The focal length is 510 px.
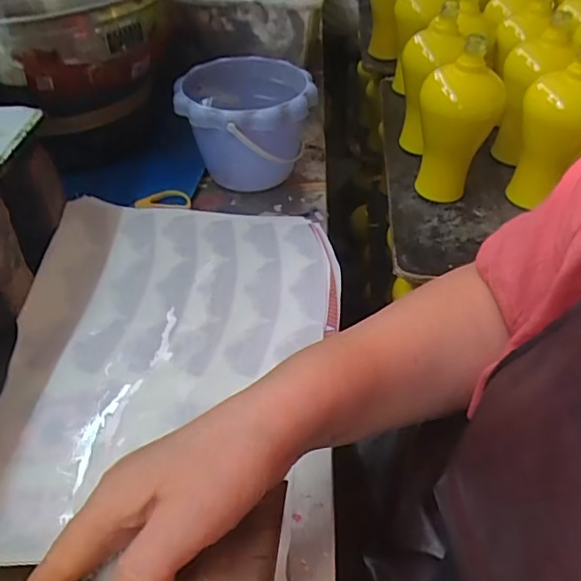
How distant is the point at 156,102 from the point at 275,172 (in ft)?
0.565

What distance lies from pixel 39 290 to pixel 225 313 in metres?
0.168

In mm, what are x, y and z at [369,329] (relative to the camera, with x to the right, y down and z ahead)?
(48, 24, 313)

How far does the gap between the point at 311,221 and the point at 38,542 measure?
1.285 feet

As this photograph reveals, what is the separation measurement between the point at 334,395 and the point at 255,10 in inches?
25.36

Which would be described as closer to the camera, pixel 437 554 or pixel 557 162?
pixel 437 554

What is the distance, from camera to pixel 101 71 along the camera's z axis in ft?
1.714

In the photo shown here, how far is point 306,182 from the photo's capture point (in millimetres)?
643

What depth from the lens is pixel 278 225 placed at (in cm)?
56.9

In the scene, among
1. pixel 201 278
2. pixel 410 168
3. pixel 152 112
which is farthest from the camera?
pixel 410 168

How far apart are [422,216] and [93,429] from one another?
1.667 ft

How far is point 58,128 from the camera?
0.576 metres

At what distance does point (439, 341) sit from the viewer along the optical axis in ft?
1.027

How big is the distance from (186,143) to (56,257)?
26.9cm

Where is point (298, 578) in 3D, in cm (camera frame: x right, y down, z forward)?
(0.5, 18.1, 32.1)

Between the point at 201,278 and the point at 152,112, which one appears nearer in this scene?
the point at 201,278

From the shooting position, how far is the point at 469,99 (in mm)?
636

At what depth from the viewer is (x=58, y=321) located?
0.455 metres

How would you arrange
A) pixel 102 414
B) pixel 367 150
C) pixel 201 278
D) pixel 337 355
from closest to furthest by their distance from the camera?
pixel 337 355, pixel 102 414, pixel 201 278, pixel 367 150

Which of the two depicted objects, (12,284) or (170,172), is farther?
(170,172)

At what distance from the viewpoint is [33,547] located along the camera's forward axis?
0.319 m

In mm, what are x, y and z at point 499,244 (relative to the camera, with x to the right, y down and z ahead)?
(136, -30, 334)

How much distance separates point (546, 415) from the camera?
0.667 ft
